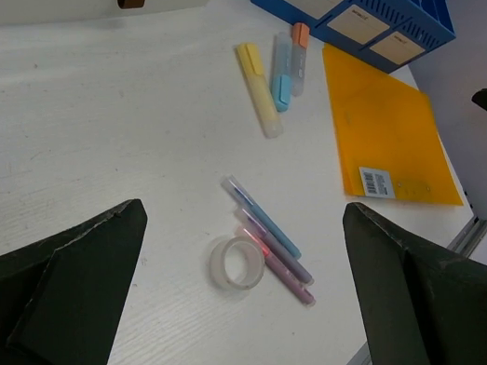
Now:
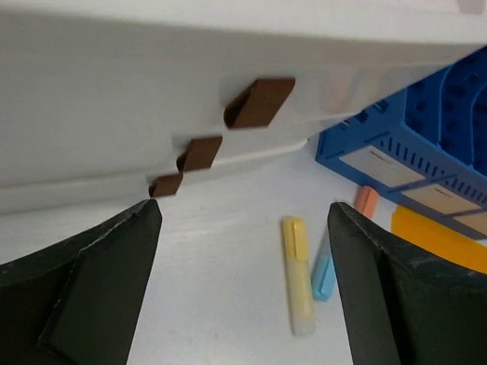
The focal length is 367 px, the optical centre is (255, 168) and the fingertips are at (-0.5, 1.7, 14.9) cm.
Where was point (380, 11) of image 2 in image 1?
out of view
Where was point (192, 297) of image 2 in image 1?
[175, 106]
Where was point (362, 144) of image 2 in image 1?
out of view
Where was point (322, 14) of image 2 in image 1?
out of view
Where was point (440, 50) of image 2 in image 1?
out of view
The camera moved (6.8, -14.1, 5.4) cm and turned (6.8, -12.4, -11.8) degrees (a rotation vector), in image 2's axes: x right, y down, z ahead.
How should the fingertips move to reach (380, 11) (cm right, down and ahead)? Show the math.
Same point in image 1: out of view, so can't triangulate
Depth: about 14.8 cm
Right of the camera = (x - centre x) * depth / focal length = (380 - 255) * 14.8 / 367 = 5.0 cm
Down from the camera = (y - centre y) * depth / focal length = (11 - 168) * 14.8 / 367 = -6.3 cm
Offset = (right, down, depth) - fingertips = (5.0, -6.3, 14.8) - (-0.5, 1.7, 14.9) = (5.5, -8.0, -0.1) cm
Between the fingers? no
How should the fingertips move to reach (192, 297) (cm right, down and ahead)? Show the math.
Same point in image 1: (175, 106)
Lens distortion: small
Without the rotation = (175, 106) rotated by (-6.8, 12.4, 11.8) degrees = (265, 144)
Parallax in y = 144 - 297 = -153 px
Pixels from centre = 144 - 168 = -24 px
Depth = (focal length * move down - pixels from centre * move ahead) / parallax = (367 * (-14.1) - (-24) * 5.4) / (-153) = (-5174.7 - (-129.6)) / (-153) = -5045.1 / (-153) = 33.0 cm
Right of the camera = (x - centre x) * depth / focal length = (192 - 255) * 33.0 / 367 = -5.7 cm
Down from the camera = (y - centre y) * depth / focal length = (297 - 168) * 33.0 / 367 = 11.6 cm
Offset = (right, down, depth) - fingertips = (-5.7, 11.6, 33.0) - (-0.5, 1.7, 14.9) = (-5.2, 9.9, 18.1) cm
Between the fingers? no
